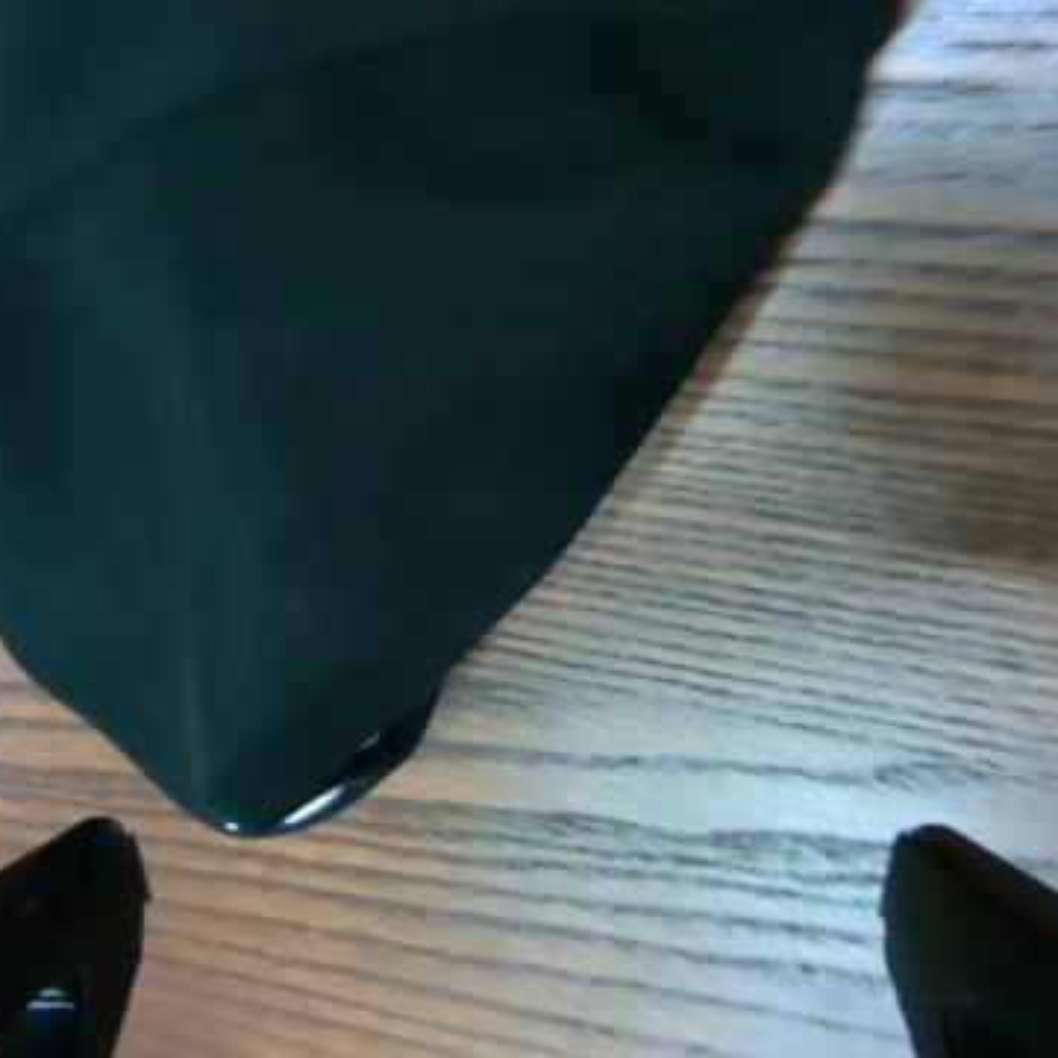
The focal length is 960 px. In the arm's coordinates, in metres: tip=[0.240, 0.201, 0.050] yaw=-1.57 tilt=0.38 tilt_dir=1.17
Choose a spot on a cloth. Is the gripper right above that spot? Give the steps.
Cloth: at (274, 265)
Spot straight below the gripper: (645, 649)
Error right in the image ≈ -0.057 m
Error up in the image ≈ 0.057 m
Image right, in the arm's axes = (cos(yaw), sin(yaw)) = (cos(-1.57), sin(-1.57)) = (0.001, -1.000)
Image up, in the arm's axes = (-sin(yaw), cos(yaw)) = (1.000, 0.001)
Move = error right × image right + error up × image up = -0.057 × (0.001, -1.000) + 0.057 × (1.000, 0.001) = (0.057, 0.057) m
Target = tip + move = (0.240, 0.201) + (0.057, 0.057) = (0.297, 0.258) m
Length of the move = √(0.057² + 0.057²) = 0.081 m
Lined up (within 0.02 m)? 0.081 ≥ 0.02, so no
